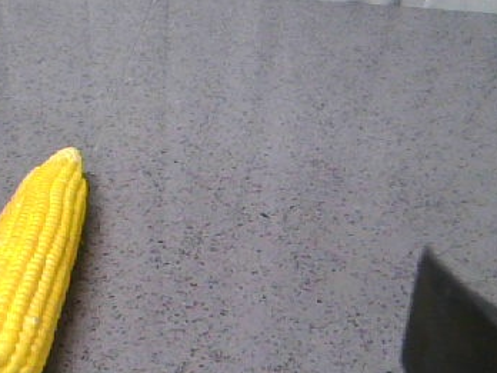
Query: If this photo were flipped top to bottom, which half would the corn appear in, right or left?
Result: left
Query: If the gripper is at the image centre, which way, left or right, must it move in the image to get away from the corn?
Result: right
